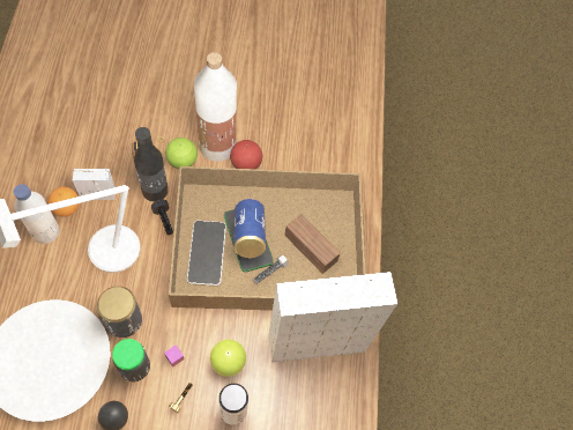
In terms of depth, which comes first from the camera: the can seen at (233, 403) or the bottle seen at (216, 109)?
Of the can seen at (233, 403) and the bottle seen at (216, 109), the lower depth value goes to the can.
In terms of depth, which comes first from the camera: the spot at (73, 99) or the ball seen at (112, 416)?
Of the spot at (73, 99) and the ball seen at (112, 416), the lower depth value goes to the ball seen at (112, 416).
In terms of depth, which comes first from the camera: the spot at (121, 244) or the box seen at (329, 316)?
Of the spot at (121, 244) and the box seen at (329, 316), the lower depth value goes to the box seen at (329, 316).
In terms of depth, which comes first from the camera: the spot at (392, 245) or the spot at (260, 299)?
Of the spot at (392, 245) and the spot at (260, 299), the lower depth value goes to the spot at (260, 299).
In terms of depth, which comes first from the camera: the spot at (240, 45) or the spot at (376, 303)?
Of the spot at (240, 45) and the spot at (376, 303), the lower depth value goes to the spot at (376, 303).
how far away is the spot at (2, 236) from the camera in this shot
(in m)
The spot at (2, 236) appears at a camera distance of 1.11 meters.
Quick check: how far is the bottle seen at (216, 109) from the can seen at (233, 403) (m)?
From the bottle seen at (216, 109) to the can seen at (233, 403) it is 0.59 meters.
